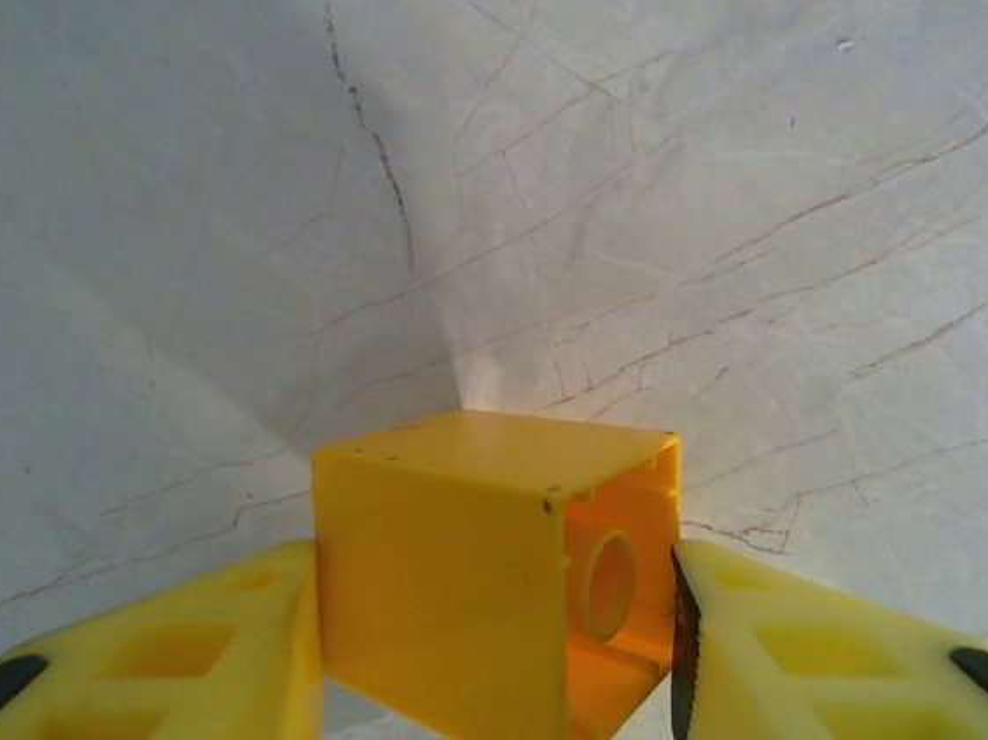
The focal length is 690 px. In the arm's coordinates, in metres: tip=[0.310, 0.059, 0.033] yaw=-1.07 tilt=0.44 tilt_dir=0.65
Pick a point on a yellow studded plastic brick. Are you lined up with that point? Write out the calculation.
Yellow studded plastic brick: pixel (494, 546)
Going straight down, the gripper lands at: (494, 581)
Gap right in the picture ≈ 0.002 m
Gap up in the picture ≈ 0.012 m
Picture right, in the arm's axes = (cos(yaw), sin(yaw)) = (cos(-1.07), sin(-1.07)) = (0.480, -0.877)
Picture up, in the arm's axes = (-sin(yaw), cos(yaw)) = (0.877, 0.480)
Move = gap right × picture right + gap up × picture up = 0.002 × (0.480, -0.877) + 0.012 × (0.877, 0.480) = (0.011, 0.004) m
Target = tip + move = (0.310, 0.059) + (0.011, 0.004) = (0.321, 0.063) m
Length of the move = √(0.011² + 0.004²) = 0.012 m
Lined up (within 0.02 m)? 0.012 < 0.02, so yes
